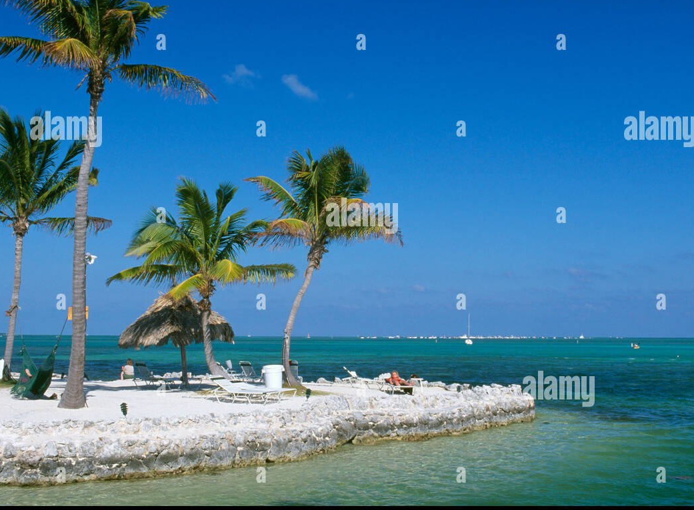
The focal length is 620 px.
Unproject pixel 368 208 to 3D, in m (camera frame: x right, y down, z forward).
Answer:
(0.67, -1.47, 19.38)

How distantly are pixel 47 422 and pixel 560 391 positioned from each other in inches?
1042

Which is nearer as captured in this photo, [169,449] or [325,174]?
[169,449]

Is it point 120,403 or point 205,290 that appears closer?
point 120,403

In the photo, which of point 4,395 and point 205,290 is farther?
point 205,290

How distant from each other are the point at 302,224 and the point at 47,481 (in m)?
10.4

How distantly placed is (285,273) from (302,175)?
349 centimetres

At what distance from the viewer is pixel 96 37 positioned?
14.0m

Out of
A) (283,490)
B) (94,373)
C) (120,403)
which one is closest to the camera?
(283,490)

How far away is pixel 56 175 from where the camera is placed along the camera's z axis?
20249mm

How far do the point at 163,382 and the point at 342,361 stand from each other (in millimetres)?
44217

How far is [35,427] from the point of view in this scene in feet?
37.0

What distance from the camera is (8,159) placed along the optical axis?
19569 millimetres

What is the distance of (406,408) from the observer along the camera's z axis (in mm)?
16521

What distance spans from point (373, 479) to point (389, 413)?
411cm

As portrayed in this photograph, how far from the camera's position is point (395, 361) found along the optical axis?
67235 millimetres

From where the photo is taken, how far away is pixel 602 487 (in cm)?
1176

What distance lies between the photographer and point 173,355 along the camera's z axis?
72.8 m

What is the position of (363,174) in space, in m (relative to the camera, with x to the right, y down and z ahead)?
(0.56, -2.68, 20.54)

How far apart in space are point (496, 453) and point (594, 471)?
231 cm

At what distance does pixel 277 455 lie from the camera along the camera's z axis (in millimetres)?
12694

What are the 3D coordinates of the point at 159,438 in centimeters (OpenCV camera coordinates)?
(-340, 333, 1140)

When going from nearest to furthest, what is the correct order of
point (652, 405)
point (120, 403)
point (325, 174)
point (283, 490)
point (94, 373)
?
point (283, 490) < point (120, 403) < point (325, 174) < point (652, 405) < point (94, 373)
